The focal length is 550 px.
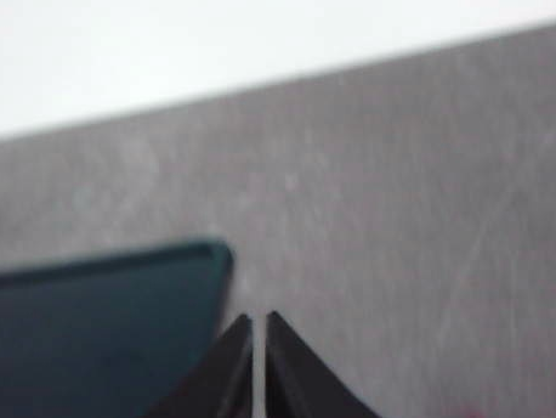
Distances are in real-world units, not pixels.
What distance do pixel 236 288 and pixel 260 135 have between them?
24.9 centimetres

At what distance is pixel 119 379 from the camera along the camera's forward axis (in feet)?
1.04

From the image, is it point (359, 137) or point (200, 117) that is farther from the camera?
point (200, 117)

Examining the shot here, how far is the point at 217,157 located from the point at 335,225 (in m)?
0.20

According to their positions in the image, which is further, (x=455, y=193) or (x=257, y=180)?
(x=257, y=180)

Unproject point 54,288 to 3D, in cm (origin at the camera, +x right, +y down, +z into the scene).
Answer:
(-17.1, 6.1, 41.3)

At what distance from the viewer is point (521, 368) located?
26.9 centimetres

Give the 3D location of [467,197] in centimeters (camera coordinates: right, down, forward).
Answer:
(13.6, -0.8, 39.8)

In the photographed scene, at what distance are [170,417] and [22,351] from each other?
324 millimetres

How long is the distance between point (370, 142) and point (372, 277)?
192 mm

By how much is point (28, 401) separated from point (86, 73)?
0.50 m

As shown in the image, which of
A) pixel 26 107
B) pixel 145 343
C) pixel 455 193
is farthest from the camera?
pixel 26 107

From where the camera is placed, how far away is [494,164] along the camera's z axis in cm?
42.8

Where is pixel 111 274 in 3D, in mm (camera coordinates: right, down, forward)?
(-127, 49, 413)

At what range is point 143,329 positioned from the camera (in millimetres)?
350

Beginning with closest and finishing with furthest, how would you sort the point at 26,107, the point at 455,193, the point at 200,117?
1. the point at 455,193
2. the point at 200,117
3. the point at 26,107

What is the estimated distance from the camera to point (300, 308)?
33.8 cm

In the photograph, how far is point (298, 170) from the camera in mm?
492

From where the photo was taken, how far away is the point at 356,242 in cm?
38.3

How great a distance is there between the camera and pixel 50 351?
35.2cm

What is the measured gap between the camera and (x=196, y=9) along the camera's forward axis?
0.66 m

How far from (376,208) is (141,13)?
425 millimetres

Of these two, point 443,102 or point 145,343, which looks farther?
point 443,102
